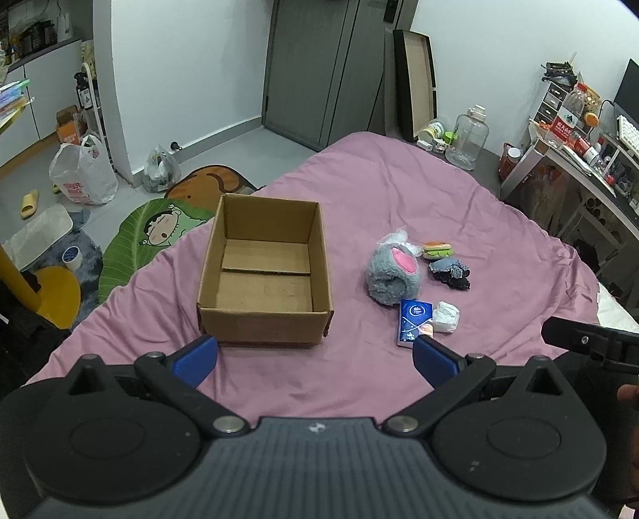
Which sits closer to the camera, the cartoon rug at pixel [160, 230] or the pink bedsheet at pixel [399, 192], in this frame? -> the pink bedsheet
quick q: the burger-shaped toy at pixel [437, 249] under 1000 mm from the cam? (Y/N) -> Y
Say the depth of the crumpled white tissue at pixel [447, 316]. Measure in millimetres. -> roughly 409 mm
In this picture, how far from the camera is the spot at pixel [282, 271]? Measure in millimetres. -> roughly 448 mm
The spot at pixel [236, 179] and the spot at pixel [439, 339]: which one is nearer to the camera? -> the spot at pixel [439, 339]
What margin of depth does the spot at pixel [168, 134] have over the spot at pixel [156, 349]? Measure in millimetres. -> roughly 837 mm
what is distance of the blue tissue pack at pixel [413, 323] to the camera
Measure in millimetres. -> roughly 403 mm
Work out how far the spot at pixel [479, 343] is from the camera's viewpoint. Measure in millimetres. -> roughly 406 mm
